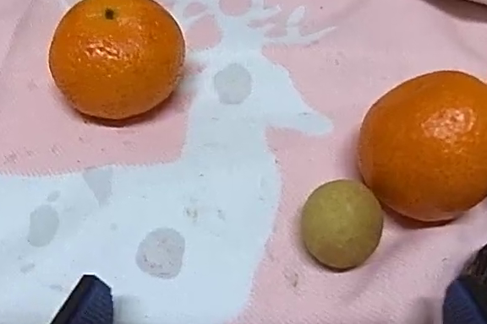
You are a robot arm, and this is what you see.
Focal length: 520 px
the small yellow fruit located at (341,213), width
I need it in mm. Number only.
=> 22
